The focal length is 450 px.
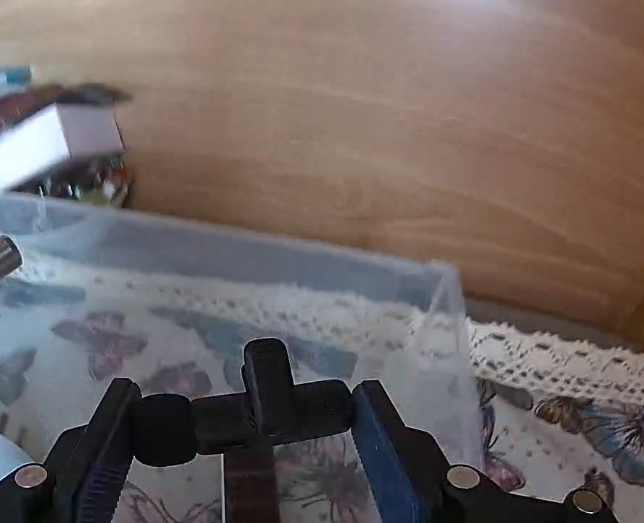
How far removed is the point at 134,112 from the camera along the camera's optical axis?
28.6 cm

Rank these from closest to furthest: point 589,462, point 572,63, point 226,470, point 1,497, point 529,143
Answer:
point 1,497 → point 226,470 → point 589,462 → point 572,63 → point 529,143

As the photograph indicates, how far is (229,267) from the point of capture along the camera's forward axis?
23.2 centimetres

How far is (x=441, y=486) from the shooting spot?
0.075m

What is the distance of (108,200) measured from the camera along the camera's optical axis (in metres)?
0.260

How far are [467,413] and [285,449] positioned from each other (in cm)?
9.4

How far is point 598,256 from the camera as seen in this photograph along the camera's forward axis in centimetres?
29.3

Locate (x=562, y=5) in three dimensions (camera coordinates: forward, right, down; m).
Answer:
(0.205, 0.151, -0.151)

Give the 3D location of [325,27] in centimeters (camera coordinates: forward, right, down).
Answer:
(24.1, 0.7, -14.0)

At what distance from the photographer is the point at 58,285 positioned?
0.243m

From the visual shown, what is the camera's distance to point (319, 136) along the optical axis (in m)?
0.283

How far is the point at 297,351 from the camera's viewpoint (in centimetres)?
24.5

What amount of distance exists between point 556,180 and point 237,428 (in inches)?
10.40

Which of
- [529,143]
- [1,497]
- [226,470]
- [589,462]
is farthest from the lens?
[529,143]

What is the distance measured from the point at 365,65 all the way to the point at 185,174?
0.492 ft

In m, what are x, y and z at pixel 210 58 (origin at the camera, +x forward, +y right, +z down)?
(0.260, -0.067, -0.132)

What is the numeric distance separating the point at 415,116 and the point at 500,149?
0.059m

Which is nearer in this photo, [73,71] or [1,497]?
[1,497]

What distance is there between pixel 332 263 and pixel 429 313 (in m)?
0.054

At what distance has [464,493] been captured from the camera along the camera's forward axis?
7.3 cm

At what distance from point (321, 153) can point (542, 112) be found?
150 millimetres

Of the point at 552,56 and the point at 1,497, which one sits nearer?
the point at 1,497

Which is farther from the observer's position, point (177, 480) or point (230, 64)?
point (230, 64)
